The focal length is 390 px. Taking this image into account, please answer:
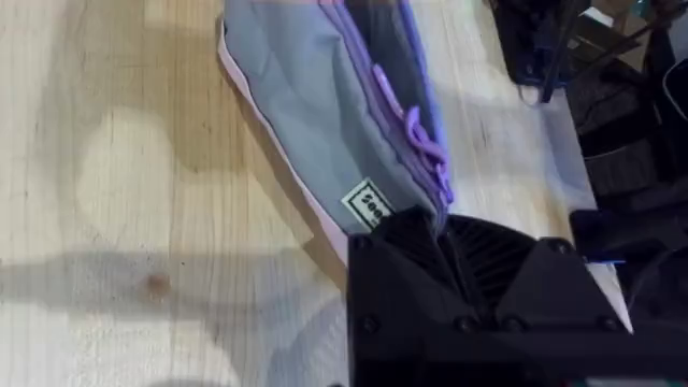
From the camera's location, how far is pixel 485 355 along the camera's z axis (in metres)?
0.10

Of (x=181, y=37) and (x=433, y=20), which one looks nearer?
(x=181, y=37)

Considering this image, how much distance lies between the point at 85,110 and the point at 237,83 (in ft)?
0.28

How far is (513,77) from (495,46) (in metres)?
0.04

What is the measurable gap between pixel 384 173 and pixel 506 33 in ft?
0.85

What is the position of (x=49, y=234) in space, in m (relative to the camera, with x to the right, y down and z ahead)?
(-0.149, 0.019, 0.200)

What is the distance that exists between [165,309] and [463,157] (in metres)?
0.24

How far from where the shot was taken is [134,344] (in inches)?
7.89

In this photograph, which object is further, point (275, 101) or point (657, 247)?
point (657, 247)

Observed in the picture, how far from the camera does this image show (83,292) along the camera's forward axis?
199mm

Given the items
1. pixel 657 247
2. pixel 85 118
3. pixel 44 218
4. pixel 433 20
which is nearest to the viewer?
pixel 44 218

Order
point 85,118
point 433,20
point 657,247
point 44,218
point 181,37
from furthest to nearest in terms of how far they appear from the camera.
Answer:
point 433,20, point 657,247, point 181,37, point 85,118, point 44,218

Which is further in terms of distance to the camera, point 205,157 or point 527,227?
point 527,227

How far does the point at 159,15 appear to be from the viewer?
25.6cm

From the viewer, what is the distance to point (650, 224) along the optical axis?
0.961 feet

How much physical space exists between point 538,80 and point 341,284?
0.27 meters

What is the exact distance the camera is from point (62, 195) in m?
0.21

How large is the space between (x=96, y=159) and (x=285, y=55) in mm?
121

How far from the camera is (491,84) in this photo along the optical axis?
353 mm

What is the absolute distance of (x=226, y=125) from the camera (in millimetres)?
251

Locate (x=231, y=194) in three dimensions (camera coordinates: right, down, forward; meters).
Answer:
(-0.067, -0.002, 0.240)

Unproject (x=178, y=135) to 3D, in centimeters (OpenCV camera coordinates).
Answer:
(-9.9, -3.7, 23.8)

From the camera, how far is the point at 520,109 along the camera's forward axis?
0.36m
